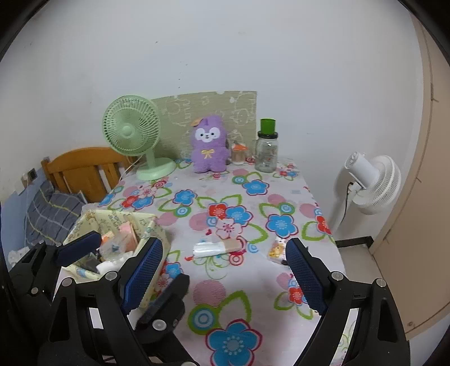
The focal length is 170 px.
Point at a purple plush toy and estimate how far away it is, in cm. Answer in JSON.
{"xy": [210, 154], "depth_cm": 59.5}
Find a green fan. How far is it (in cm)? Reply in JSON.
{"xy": [132, 124], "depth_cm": 45.2}
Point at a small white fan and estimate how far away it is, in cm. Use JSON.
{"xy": [366, 196], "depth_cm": 54.5}
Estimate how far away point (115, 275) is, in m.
0.070
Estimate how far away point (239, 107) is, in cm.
61.7
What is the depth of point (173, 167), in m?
0.667
